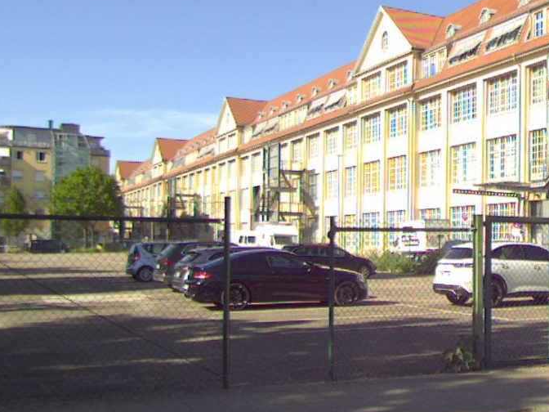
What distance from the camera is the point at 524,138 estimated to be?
6003 cm

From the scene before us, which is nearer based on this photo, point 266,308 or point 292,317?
point 292,317

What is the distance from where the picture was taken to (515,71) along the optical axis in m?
61.0

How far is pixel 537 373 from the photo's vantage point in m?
8.37

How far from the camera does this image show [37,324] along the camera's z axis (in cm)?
1692

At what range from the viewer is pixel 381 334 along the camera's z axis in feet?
43.6

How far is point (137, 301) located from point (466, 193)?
1946 inches

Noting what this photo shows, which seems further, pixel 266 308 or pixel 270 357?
pixel 266 308

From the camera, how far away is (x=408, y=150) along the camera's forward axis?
253 feet

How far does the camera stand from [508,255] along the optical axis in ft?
64.9

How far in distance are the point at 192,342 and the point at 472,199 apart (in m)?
56.1

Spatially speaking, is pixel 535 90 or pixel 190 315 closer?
pixel 190 315

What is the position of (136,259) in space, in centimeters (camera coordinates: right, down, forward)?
(-537, 211, 3433)

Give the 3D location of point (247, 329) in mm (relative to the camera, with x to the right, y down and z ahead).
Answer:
(-420, 2112, 14710)

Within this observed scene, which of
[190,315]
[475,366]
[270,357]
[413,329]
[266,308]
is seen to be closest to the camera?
[475,366]

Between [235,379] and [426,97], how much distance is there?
6903 centimetres

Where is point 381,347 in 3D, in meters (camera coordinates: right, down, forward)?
(1.57, 1.99, 11.75)

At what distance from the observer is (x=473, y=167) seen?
2611 inches

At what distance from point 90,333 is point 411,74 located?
66157 millimetres

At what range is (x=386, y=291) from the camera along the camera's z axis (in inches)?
963

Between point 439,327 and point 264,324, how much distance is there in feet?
11.1

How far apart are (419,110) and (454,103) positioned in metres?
6.84

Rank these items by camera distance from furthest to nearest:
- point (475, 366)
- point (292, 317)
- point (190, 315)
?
1. point (190, 315)
2. point (292, 317)
3. point (475, 366)
